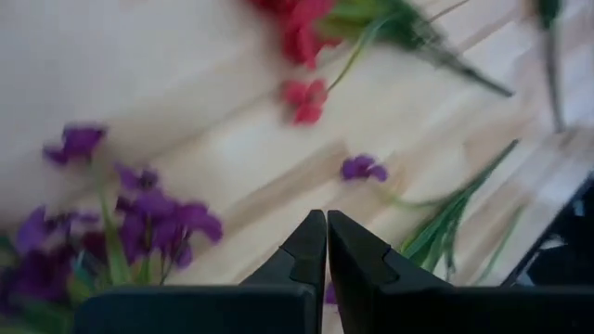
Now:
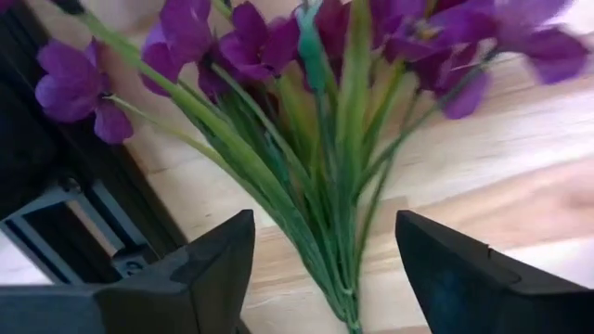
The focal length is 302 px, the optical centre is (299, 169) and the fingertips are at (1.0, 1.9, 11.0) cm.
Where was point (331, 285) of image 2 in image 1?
out of view
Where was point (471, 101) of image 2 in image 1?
[188, 256]
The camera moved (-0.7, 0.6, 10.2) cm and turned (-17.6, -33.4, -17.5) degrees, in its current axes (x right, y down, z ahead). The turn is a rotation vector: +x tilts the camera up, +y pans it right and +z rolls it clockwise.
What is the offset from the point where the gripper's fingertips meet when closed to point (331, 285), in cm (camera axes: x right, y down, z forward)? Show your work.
Match in image 1: out of view, so can't triangulate
Depth ≈ 13.9 cm
Right of the camera = (x - centre x) * depth / focal length = (331 - 299) * 13.9 / 302 = 1.5 cm
Down from the camera = (y - centre y) * depth / focal length = (285 - 169) * 13.9 / 302 = 5.3 cm
From the fingertips = (right, down, depth) - fingertips = (1.5, 5.3, 13.9) - (1.0, 1.9, 11.0) = (0.5, 3.4, 2.9) cm
Would closing now pinch that exact spot? no
